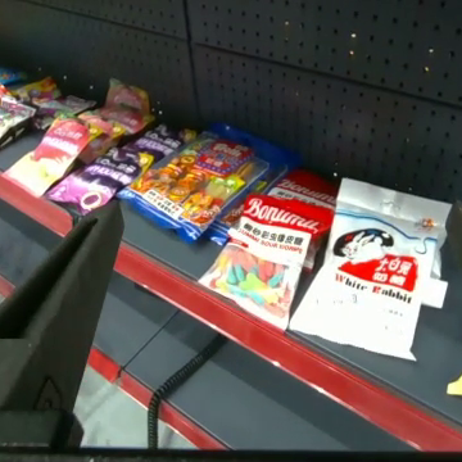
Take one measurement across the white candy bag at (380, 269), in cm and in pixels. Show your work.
Actual size ≈ 14.0 cm
Endpoints: (326, 254), (442, 287)
Size in the image = sqrt((442 - 326)^2 + (287 - 254)^2) = 121 px
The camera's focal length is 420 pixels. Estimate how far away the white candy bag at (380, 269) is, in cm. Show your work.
Distance from the camera = focal length * actual size / size in the image = 420 * 14.0 / 121 = 48.6 cm
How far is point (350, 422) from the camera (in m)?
0.831
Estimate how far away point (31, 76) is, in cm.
103.5
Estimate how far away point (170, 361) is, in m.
0.922
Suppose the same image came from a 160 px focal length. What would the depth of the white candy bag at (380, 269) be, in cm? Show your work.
Distance from the camera = focal length * actual size / size in the image = 160 * 14.0 / 121 = 18.5 cm
